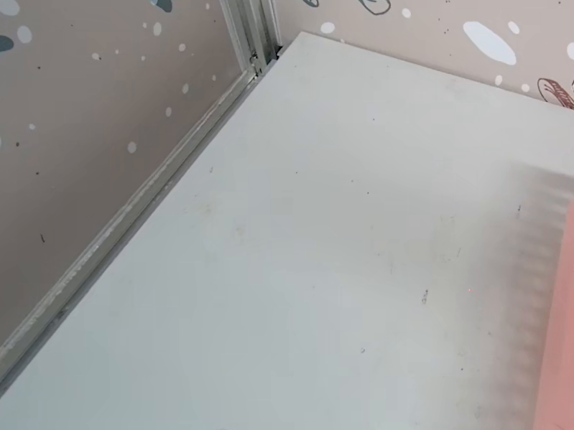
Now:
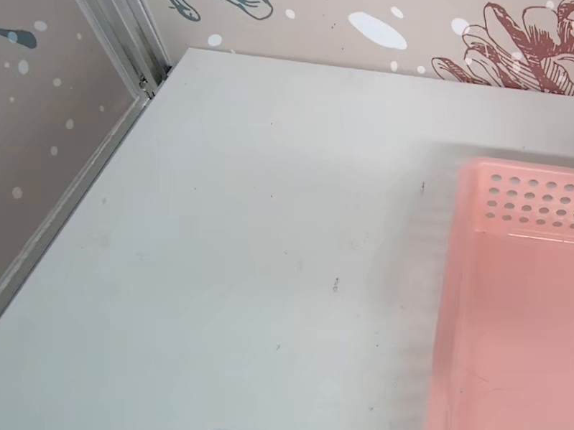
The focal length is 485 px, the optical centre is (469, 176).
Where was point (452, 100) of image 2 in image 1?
[554, 125]
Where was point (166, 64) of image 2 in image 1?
[277, 44]
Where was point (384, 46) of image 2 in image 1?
[493, 59]
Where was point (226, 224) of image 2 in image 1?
[323, 214]
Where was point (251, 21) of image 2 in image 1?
[366, 14]
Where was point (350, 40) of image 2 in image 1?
[460, 48]
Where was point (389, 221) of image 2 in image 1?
[482, 240]
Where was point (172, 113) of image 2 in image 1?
[281, 93]
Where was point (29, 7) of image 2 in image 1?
out of view
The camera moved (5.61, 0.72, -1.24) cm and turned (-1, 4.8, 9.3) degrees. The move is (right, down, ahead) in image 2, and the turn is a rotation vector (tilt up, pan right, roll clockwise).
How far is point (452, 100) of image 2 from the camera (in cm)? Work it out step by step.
In image 1: (554, 125)
Lens distortion: small
Corrected for the turn = (554, 125) rotated by (1, -4.8, -9.3) degrees = (503, 107)
Disparity in x = 503 - 452 = 51 px
Pixels from centre = 503 - 469 = 34 px
Depth = (focal length × move right - pixels from centre × move ahead) / disparity = (485 × 5.61 - 34 × (-1.24)) / 51 = (2720.85 - (-42.16)) / 51 = 2763.01 / 51 = 54.2 cm
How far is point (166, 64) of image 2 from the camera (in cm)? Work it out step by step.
In image 1: (277, 44)
Lens distortion: small, but non-square pixels can throw off triangulation
Estimated depth ≈ 57.1 cm
